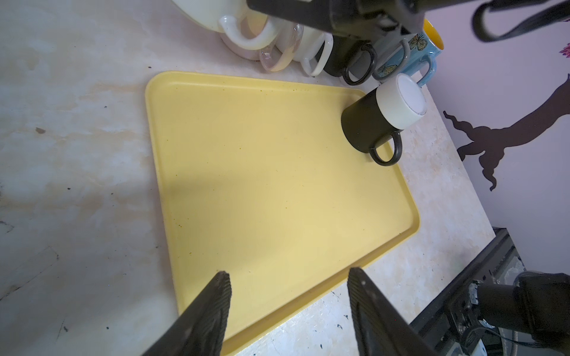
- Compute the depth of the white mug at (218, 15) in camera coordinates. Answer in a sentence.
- The distance between the camera and the white mug at (218, 15) comes out to 15.6 cm.
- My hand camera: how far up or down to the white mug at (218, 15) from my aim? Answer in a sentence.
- In the gripper frame, the vertical correction needed to align with the white mug at (218, 15) is 11.9 cm up.
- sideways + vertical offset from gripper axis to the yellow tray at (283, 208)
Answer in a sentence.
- The alignment correction needed for the yellow tray at (283, 208) in the gripper's own frame is 0.3 cm left and 6.3 cm down.
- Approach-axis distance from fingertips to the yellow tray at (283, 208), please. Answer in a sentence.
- The forward distance from the fingertips along the tool axis to the yellow tray is 14.0 cm.
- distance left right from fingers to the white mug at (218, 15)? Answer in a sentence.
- The side-to-side move that centers the gripper on the white mug at (218, 15) is 5.2 cm left.
